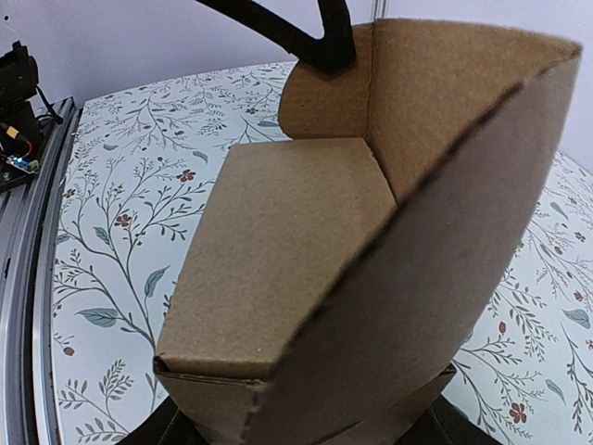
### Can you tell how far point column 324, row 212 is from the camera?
9 centimeters.

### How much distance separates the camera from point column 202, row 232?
8 centimeters.

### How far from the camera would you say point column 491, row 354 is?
17 centimeters.

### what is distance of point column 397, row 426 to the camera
7 centimeters.

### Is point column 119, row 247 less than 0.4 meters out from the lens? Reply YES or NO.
YES.

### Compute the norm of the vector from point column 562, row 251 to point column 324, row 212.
30 centimeters.

